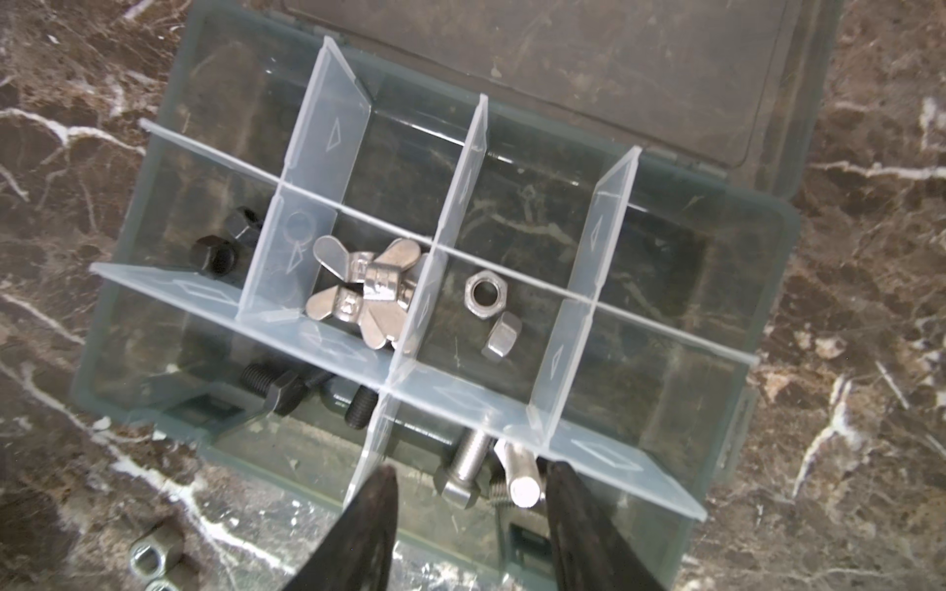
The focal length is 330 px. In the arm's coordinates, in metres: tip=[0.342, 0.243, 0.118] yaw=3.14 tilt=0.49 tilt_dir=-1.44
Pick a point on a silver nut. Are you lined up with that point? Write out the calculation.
Silver nut: pixel (488, 309)
Going straight down, the gripper lands at: (477, 420)
Error right in the image ≈ 0.004 m
Error up in the image ≈ 0.045 m
Image right, in the arm's axes = (cos(yaw), sin(yaw)) = (cos(3.14), sin(3.14)) = (-1.000, 0.002)
Image up, in the arm's axes = (-sin(yaw), cos(yaw)) = (-0.002, -1.000)
Move = error right × image right + error up × image up = 0.004 × (-1.000, 0.002) + 0.045 × (-0.002, -1.000) = (-0.004, -0.045) m
Target = tip + move = (0.342, 0.243) + (-0.004, -0.045) = (0.338, 0.198) m
Length of the move = √((-0.004)² + (-0.045)²) = 0.045 m
Lined up (within 0.02 m)? 0.045 ≥ 0.02, so no
